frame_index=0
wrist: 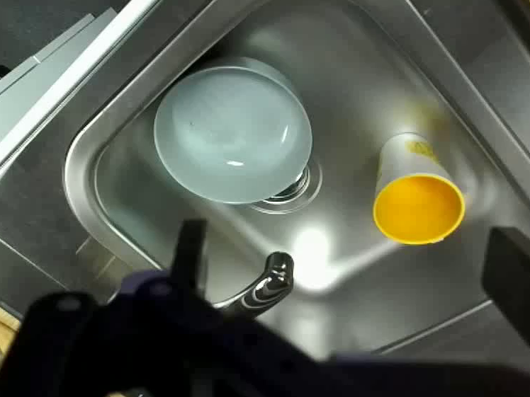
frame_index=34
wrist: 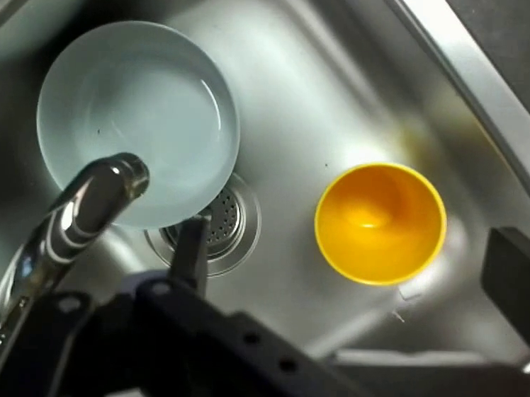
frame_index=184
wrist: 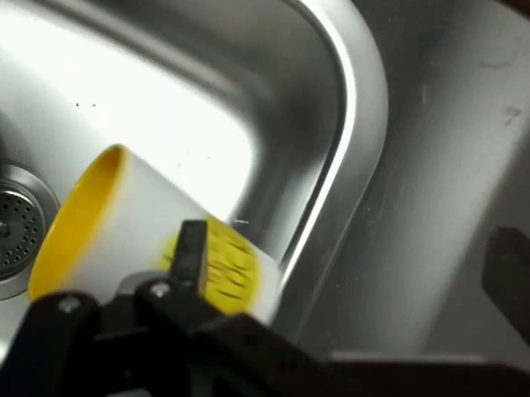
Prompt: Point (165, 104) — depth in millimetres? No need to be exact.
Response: 442 mm

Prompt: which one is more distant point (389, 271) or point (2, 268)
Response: Point (2, 268)

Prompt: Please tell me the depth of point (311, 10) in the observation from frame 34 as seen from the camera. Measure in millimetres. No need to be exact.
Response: 459 mm

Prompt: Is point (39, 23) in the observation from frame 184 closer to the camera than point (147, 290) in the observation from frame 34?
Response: No

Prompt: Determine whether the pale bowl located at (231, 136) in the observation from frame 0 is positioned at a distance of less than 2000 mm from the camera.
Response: Yes

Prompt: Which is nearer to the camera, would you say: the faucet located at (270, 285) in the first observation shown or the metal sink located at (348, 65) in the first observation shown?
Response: The faucet

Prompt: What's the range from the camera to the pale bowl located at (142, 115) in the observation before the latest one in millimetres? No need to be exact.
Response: 492 mm

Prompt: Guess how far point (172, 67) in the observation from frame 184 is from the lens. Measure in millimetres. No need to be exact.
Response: 440 mm

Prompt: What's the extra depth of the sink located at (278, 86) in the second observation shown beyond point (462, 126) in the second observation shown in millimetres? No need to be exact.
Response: 87 mm

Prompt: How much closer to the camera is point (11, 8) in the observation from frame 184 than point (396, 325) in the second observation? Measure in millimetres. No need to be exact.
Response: 68 mm

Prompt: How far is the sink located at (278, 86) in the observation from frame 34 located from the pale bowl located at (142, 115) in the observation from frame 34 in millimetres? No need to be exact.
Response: 132 mm

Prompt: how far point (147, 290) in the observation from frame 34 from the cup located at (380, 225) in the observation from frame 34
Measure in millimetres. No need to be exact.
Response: 393 mm

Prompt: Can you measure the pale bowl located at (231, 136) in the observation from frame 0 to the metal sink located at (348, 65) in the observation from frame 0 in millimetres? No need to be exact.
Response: 161 mm

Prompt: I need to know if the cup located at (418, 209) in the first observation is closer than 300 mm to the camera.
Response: No

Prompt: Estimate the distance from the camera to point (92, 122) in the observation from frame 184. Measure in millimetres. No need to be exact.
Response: 434 mm

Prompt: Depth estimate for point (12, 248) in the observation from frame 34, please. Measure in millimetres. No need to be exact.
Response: 439 mm

